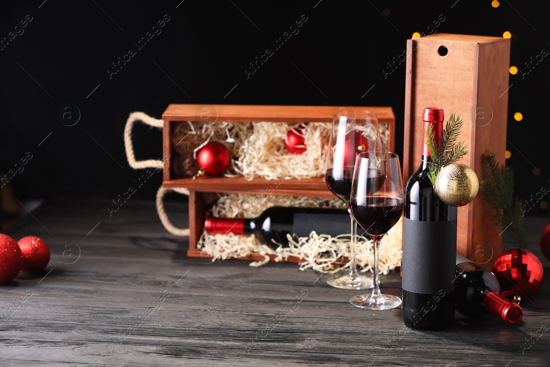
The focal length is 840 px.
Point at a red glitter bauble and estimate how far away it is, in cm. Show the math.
Position in the image: (518, 273)
Endpoints: (497, 257), (540, 288)
Size in pixels = sqrt((540 - 497)^2 + (288 - 257)^2) = 53 px
Physical size: about 7.5 cm
Depth = focal length * physical size / size in pixels = 840 * 7.5 / 53 = 118.9 cm
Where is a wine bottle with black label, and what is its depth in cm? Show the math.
Position in the image: (428, 245)
Endpoints: (427, 109), (428, 327)
Size in pixels = sqrt((428 - 427)^2 + (327 - 109)^2) = 218 px
Physical size: about 28.0 cm
Depth = focal length * physical size / size in pixels = 840 * 28.0 / 218 = 107.9 cm
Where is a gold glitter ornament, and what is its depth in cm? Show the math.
Position in the image: (456, 185)
Endpoints: (436, 184), (479, 185)
Size in pixels = sqrt((479 - 436)^2 + (185 - 184)^2) = 43 px
Physical size: about 5.4 cm
Depth = focal length * physical size / size in pixels = 840 * 5.4 / 43 = 105.5 cm
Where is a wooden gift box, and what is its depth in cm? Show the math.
Position in the image: (241, 182)
Endpoints: (162, 184), (393, 114)
Size in pixels = sqrt((393 - 162)^2 + (184 - 114)^2) = 241 px
Physical size: about 40.9 cm
Depth = focal length * physical size / size in pixels = 840 * 40.9 / 241 = 142.6 cm
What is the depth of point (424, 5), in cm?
168.9
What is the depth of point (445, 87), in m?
1.23
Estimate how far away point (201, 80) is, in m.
1.78
